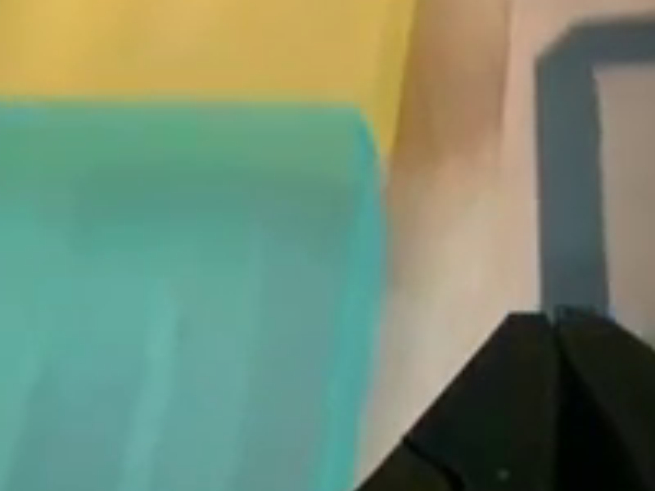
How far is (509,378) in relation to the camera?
8.5 centimetres

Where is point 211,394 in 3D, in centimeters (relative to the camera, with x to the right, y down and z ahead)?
(-4.5, 5.9, 43.5)

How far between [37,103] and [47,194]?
0.070 m

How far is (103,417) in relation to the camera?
0.442 metres

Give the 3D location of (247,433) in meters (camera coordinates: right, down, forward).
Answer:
(-0.030, 0.073, 0.425)

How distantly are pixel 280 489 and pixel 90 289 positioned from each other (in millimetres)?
125

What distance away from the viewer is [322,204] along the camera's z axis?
454 millimetres

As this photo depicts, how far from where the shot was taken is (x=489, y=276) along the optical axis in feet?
1.400

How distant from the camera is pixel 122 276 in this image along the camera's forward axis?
46.6 centimetres

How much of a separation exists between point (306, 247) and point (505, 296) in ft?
0.286

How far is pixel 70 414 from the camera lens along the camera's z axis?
44.6 cm

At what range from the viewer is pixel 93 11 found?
0.531m

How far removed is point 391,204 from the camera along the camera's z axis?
451 mm

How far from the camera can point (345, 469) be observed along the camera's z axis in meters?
0.404

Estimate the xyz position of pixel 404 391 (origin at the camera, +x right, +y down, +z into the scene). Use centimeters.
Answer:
(3.1, 5.6, 41.6)
